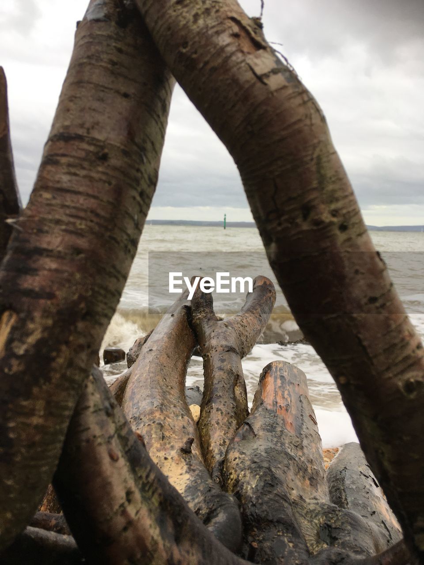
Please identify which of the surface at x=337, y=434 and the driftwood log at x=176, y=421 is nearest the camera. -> The driftwood log at x=176, y=421
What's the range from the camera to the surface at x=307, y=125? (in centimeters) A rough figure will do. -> Approximately 150 cm
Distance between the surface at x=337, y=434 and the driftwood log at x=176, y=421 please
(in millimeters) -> Approximately 971 mm
